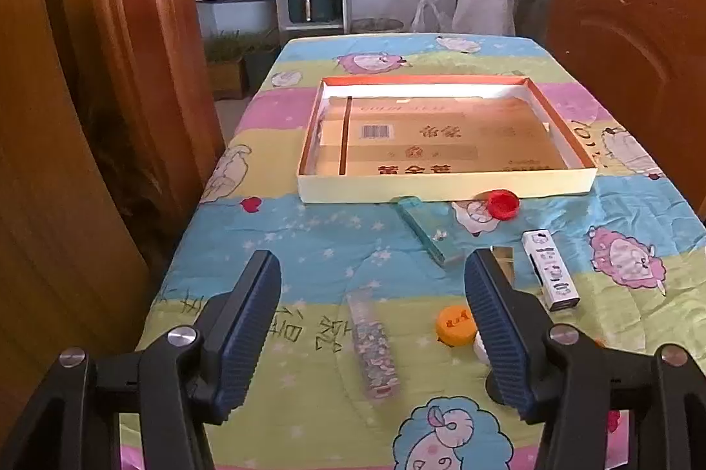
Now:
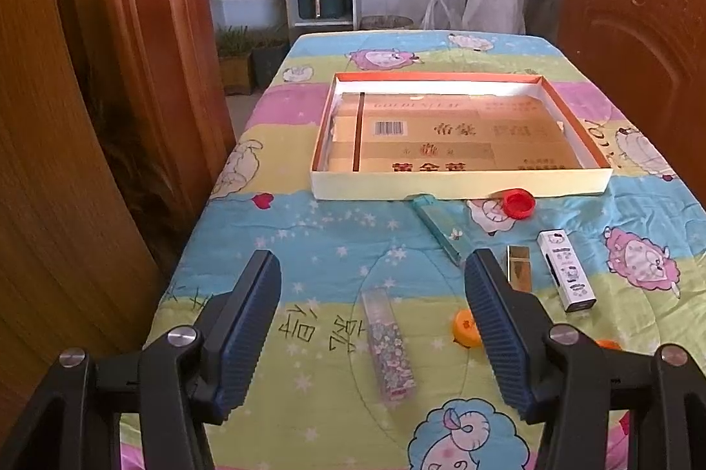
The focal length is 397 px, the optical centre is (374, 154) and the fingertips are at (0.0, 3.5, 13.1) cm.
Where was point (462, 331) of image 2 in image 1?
[445, 330]
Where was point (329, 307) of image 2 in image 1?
[315, 308]
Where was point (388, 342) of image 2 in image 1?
[372, 341]
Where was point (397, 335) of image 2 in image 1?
[382, 334]
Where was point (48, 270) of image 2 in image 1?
[41, 273]
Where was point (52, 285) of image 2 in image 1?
[45, 288]
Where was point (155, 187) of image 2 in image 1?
[146, 192]
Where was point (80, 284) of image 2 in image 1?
[72, 287]
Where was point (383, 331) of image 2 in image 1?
[367, 330]
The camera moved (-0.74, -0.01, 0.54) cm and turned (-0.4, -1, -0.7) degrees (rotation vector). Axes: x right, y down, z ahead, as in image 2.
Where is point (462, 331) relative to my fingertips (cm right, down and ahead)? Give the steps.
Same point in image 1: (445, 330)
Lens distortion: too large to triangulate
Depth ≈ 24.1 cm
Right of the camera ≈ 5.8 cm
Down from the camera ≈ 11.8 cm
Offset = (right, down, depth) - fingertips = (5.8, 11.8, 24.1) - (0.0, 3.5, 13.1) = (5.8, 8.3, 11.0) cm
Between the fingers? no
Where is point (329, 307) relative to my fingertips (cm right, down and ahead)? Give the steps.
Same point in image 1: (315, 308)
Lens distortion: small
Without the rotation = (315, 308) rotated by (0.4, 1, 0.7) degrees = (320, 304)
Parallax in x = 320 - 329 = -9 px, too small to triangulate
Depth ≈ 27.0 cm
Right of the camera ≈ -3.3 cm
Down from the camera ≈ 11.1 cm
Offset = (right, down, depth) - fingertips = (-3.3, 11.1, 27.0) - (0.0, 3.5, 13.1) = (-3.3, 7.6, 13.9) cm
Between the fingers? no
